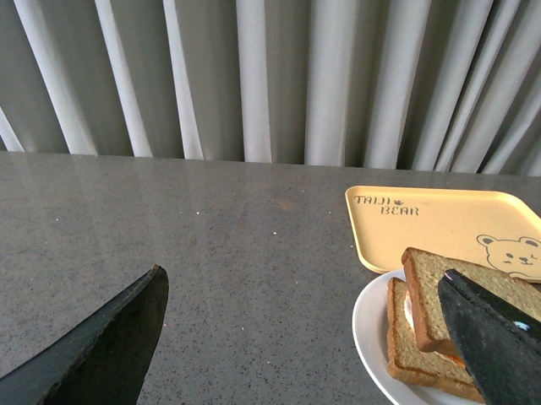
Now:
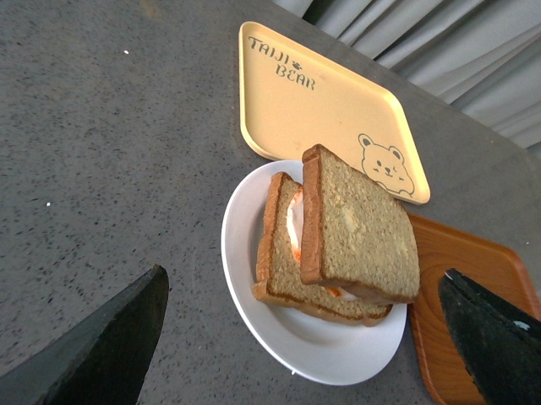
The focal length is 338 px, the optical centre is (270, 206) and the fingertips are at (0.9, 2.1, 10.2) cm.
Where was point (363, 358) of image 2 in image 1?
out of view
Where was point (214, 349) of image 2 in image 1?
out of view
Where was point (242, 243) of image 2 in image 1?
[372, 336]
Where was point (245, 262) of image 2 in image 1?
[378, 349]
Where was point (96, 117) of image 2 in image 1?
[263, 274]
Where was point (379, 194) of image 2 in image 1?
[486, 274]
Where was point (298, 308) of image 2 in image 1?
[437, 385]
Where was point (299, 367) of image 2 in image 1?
out of view
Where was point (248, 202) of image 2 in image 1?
[371, 305]
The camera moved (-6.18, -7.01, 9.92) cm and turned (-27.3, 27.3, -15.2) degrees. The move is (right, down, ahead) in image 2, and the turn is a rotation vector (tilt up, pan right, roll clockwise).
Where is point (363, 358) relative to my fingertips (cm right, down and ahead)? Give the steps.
In image 1: out of view, so can't triangulate
Depth by eye: about 27.0 cm
Right of the camera = (x - centre x) * depth / focal length = (363 - 270) * 27.0 / 338 = 7.4 cm
Down from the camera = (y - centre y) * depth / focal length = (358 - 206) * 27.0 / 338 = 12.1 cm
From the fingertips = (right, down, depth) - fingertips = (7.4, 12.1, 27.0) - (0.9, 2.1, 10.2) = (6.5, 10.0, 16.8) cm
Would the fingertips close on that exact spot? no
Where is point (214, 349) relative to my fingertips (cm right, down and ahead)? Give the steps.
In image 1: out of view, so can't triangulate
Depth by eye: about 23.7 cm
Right of the camera = (x - centre x) * depth / focal length = (214 - 270) * 23.7 / 338 = -3.9 cm
Down from the camera = (y - centre y) * depth / focal length = (349 - 206) * 23.7 / 338 = 10.0 cm
From the fingertips = (right, down, depth) - fingertips = (-3.9, 10.0, 23.7) - (0.9, 2.1, 10.2) = (-4.8, 7.9, 13.5) cm
Would the fingertips close on that exact spot? no
